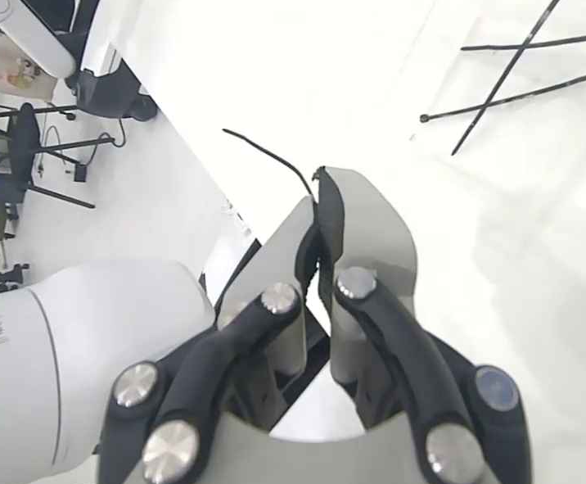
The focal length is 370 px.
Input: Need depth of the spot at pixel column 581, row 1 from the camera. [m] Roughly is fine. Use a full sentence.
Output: The estimated depth of the spot at pixel column 581, row 1 from the camera is 0.15 m.
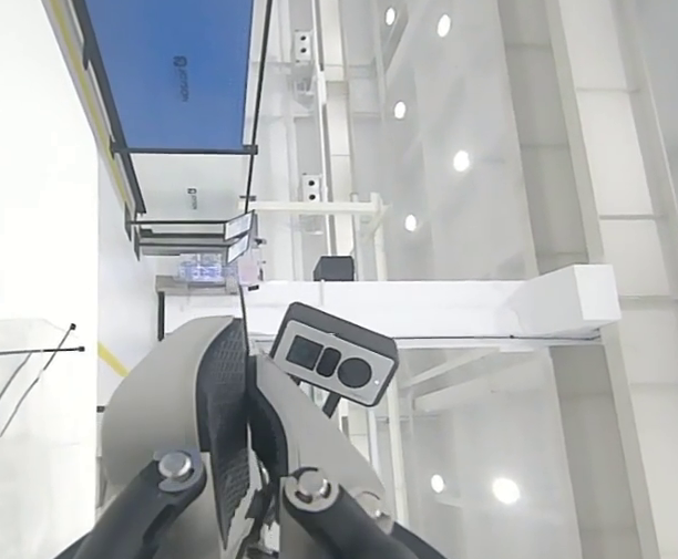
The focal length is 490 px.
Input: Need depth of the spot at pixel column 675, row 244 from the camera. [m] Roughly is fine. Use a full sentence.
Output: The estimated depth of the spot at pixel column 675, row 244 from the camera is 3.69 m.
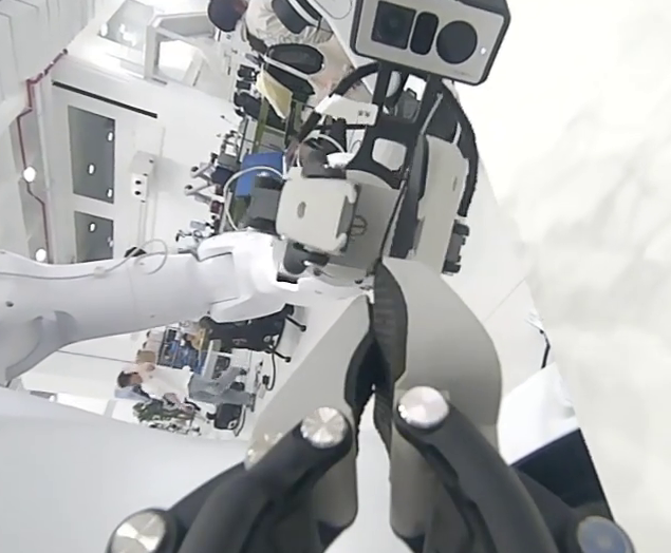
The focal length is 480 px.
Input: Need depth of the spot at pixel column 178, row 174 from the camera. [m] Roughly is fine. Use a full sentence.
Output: The estimated depth of the spot at pixel column 178, row 174 from the camera is 5.14 m.
